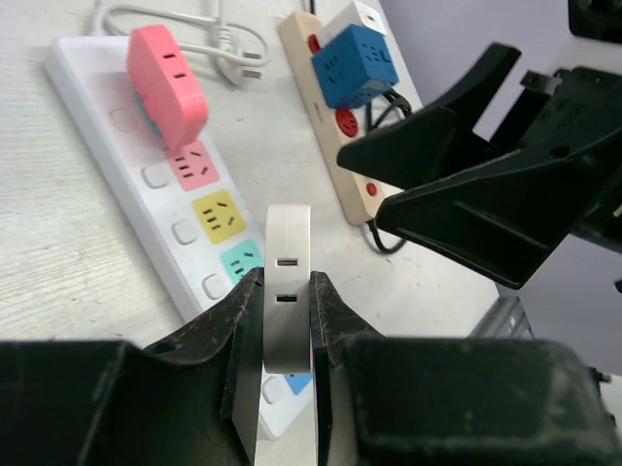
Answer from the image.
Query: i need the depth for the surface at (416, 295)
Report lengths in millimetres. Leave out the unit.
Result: 480
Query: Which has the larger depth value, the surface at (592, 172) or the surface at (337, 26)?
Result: surface at (337, 26)
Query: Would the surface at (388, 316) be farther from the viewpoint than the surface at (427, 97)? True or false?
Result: False
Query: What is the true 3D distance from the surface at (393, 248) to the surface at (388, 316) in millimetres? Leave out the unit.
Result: 86
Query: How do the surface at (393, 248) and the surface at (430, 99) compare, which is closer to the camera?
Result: surface at (393, 248)
